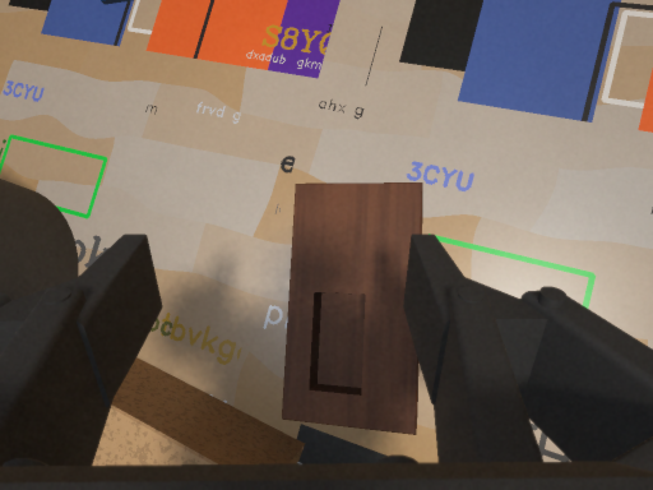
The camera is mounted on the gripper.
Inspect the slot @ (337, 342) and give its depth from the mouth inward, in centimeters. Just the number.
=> 1.4
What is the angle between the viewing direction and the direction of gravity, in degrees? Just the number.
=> 14
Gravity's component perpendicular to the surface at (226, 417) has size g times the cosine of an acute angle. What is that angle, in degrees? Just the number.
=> 90
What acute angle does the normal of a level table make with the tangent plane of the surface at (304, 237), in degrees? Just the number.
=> 90
